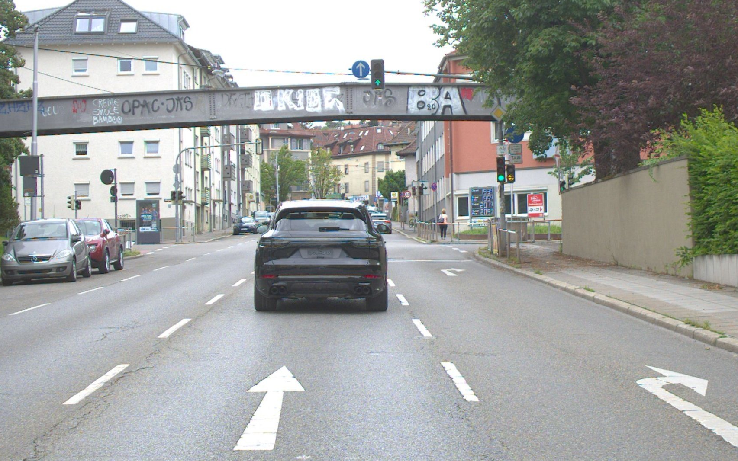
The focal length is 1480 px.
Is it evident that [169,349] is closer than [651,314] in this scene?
Yes

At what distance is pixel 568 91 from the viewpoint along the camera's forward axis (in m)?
38.0

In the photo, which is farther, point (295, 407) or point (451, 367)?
point (451, 367)

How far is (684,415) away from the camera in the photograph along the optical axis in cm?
1107

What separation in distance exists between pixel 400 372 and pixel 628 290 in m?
11.7

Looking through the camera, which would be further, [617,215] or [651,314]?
[617,215]

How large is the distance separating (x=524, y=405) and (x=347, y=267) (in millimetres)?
9524

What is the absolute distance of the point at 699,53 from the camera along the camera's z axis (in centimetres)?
3166

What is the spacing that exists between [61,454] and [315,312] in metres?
12.1

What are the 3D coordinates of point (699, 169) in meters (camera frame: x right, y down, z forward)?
(5.99, -1.09, 26.88)

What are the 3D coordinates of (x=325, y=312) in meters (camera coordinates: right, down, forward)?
(-0.63, 1.18, 21.40)

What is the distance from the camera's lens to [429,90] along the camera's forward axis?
178 ft

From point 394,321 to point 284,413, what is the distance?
9.01 metres

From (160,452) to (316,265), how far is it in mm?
11435

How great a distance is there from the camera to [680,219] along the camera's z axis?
1135 inches

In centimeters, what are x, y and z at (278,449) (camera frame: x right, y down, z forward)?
(-58, 140, 952)

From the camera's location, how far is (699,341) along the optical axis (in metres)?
17.4

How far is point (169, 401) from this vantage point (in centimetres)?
1197

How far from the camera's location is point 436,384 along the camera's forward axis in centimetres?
1297

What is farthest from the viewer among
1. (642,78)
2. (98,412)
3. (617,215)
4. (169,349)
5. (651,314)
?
(617,215)

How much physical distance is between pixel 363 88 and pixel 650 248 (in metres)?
23.9

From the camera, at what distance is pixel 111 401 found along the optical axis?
12.0 metres

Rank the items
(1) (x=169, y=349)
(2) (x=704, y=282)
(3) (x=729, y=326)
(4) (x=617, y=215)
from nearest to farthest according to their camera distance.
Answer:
1. (1) (x=169, y=349)
2. (3) (x=729, y=326)
3. (2) (x=704, y=282)
4. (4) (x=617, y=215)
